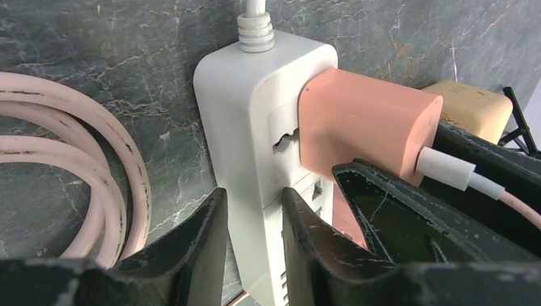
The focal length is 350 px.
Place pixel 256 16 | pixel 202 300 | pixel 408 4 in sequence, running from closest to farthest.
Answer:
1. pixel 202 300
2. pixel 256 16
3. pixel 408 4

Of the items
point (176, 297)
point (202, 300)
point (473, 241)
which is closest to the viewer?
point (176, 297)

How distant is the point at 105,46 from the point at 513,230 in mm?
151

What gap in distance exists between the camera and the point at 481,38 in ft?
1.032

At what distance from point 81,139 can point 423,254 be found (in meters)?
0.117

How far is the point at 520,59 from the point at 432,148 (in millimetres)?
420

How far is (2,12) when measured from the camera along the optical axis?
0.085m

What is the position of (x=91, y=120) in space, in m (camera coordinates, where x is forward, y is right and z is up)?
(0.105, -0.056, 0.010)

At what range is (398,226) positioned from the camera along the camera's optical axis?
11.8 cm

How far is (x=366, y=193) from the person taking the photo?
11.9cm

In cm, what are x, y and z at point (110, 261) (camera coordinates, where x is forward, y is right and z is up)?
(12.6, -5.9, -4.0)

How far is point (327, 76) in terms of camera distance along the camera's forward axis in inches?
5.02

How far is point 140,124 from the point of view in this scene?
125 millimetres

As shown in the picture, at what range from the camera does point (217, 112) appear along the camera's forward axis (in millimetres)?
127

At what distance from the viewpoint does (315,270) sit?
0.222ft

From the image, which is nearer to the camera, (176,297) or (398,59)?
(176,297)

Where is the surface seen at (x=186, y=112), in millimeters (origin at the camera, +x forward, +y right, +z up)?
(136, -34, 16)

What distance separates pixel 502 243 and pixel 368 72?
0.135 meters

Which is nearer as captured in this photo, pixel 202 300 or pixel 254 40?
pixel 202 300

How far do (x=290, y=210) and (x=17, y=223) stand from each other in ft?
0.295

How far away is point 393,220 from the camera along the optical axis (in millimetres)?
118

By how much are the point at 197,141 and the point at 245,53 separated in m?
0.044
